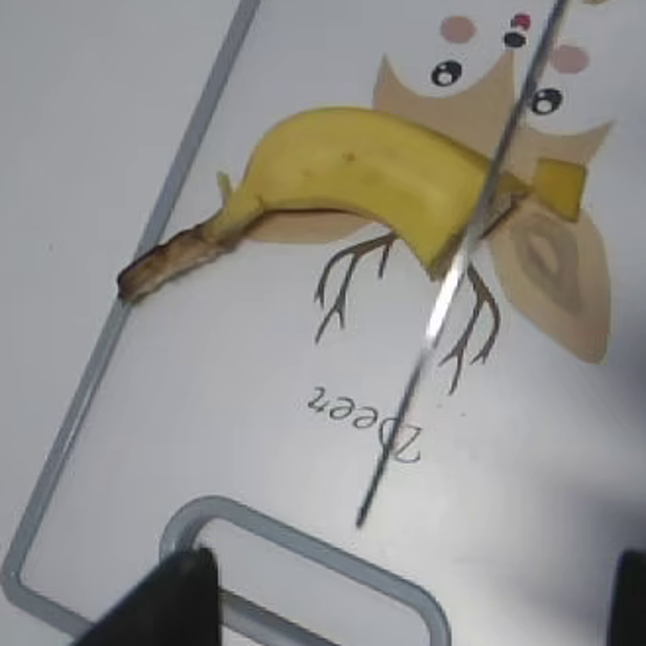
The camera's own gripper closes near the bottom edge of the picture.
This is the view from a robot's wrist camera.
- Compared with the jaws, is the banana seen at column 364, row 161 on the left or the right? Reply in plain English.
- Confirmed: left.
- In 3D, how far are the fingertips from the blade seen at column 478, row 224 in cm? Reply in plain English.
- Close to 22.0 cm.
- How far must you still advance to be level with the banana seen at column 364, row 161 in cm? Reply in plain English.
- Approximately 22.6 cm.
